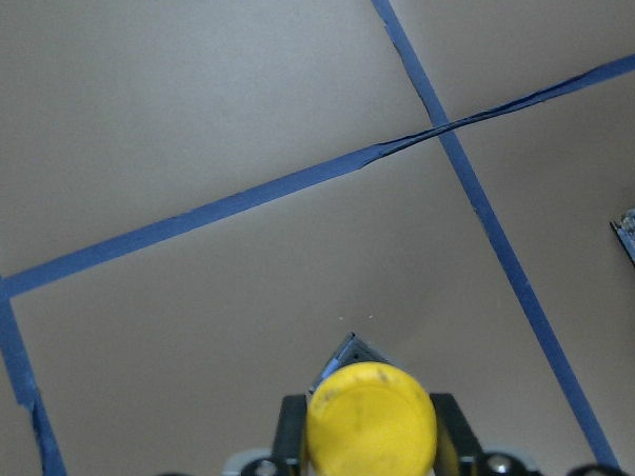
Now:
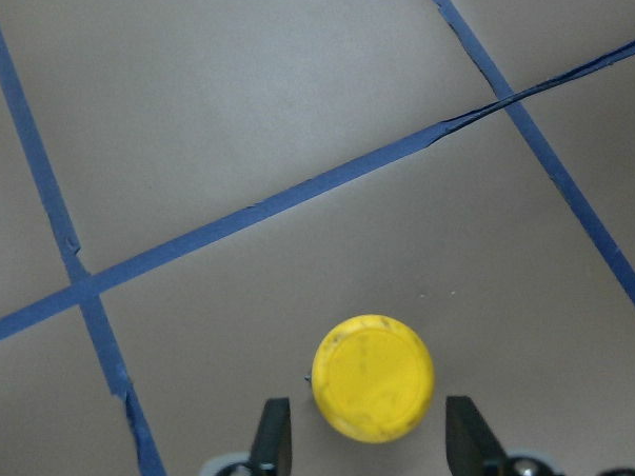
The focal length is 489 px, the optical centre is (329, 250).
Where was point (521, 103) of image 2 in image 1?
[455, 133]
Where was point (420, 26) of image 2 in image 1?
[365, 43]
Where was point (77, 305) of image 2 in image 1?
out of view
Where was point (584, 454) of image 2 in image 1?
hidden
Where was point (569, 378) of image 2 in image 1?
[470, 403]
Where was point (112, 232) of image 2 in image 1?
[26, 233]
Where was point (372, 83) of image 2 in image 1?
[311, 98]
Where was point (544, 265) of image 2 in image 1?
[460, 295]
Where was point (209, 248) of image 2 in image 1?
[130, 257]
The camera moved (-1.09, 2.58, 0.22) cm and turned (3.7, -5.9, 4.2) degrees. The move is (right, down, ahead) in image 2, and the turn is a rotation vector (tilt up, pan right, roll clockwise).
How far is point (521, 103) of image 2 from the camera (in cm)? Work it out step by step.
In image 1: (455, 133)
Lens distortion: small
Without the rotation = (455, 133) rotated by (-3.7, 5.9, -4.2) degrees = (500, 152)
Disparity in y = 152 - 103 = 49 px
Pixels from centre = 152 - 250 = -98 px
Depth = (focal length * move down - pixels from centre * move ahead) / disparity = (489 * 2.58 - (-98) * 0.22) / 49 = (1261.62 - (-21.56)) / 49 = 1283.18 / 49 = 26.2 cm
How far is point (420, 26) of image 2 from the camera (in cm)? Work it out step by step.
In image 1: (365, 43)
Lens distortion: small
Without the rotation = (365, 43) rotated by (-3.7, 5.9, -4.2) degrees = (401, 73)
Disparity in y = 73 - 26 = 47 px
Pixels from centre = 73 - 250 = -177 px
Depth = (focal length * move down - pixels from centre * move ahead) / disparity = (489 * 2.58 - (-177) * 0.22) / 47 = (1261.62 - (-38.94)) / 47 = 1300.56 / 47 = 27.7 cm
